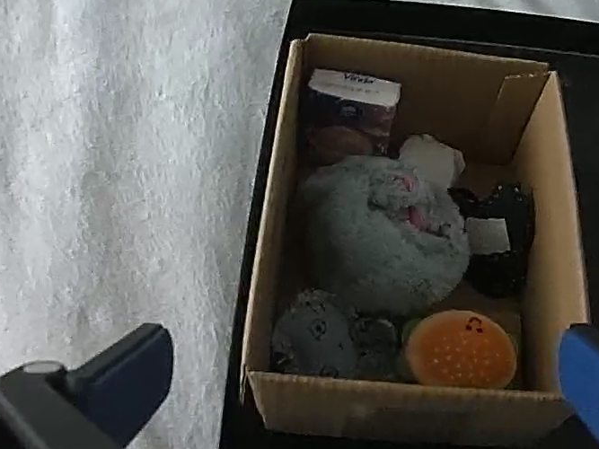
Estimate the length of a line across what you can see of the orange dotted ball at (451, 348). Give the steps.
Real size ≈ 5.3 cm
Opposite edges: (406, 346), (514, 351)
Apparent size = √((514 - 406)² + (351 - 346)²) = 108 px
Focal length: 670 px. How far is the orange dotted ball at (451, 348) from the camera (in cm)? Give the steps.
Distance from the camera = focal length × real size / apparent size = 670 × 5.3 / 108 = 32.9 cm
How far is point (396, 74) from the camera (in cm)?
36.7
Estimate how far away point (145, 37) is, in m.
0.480
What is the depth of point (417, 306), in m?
0.322
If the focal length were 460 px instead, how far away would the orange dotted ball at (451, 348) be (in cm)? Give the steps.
Distance from the camera = focal length × real size / apparent size = 460 × 5.3 / 108 = 22.6 cm
